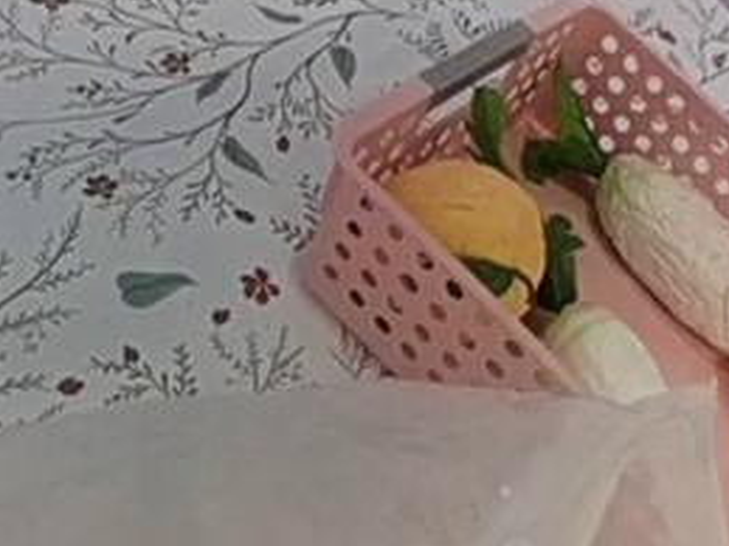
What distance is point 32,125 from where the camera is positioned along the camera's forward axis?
0.407 m

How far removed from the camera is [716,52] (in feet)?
2.149

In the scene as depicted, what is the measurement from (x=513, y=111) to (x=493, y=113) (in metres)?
0.091

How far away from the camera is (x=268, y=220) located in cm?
42.0

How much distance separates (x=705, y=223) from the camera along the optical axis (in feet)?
1.476

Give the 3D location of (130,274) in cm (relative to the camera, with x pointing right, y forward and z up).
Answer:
(-9.4, 38.1, 0.0)

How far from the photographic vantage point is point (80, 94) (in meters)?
0.426

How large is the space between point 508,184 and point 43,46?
0.228 metres

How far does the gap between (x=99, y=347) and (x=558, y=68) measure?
270 millimetres

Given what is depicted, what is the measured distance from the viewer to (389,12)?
1.767 ft

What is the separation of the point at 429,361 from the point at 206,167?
13.7 centimetres

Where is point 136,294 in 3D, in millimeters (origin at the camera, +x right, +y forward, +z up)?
(-91, 376, -8)

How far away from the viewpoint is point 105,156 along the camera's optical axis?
0.410m

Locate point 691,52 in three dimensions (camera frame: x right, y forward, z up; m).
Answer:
(0.229, 0.640, 0.158)

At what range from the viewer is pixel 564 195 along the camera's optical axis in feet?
1.613

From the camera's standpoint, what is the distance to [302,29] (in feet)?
1.650

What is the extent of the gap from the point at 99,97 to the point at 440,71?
0.157m
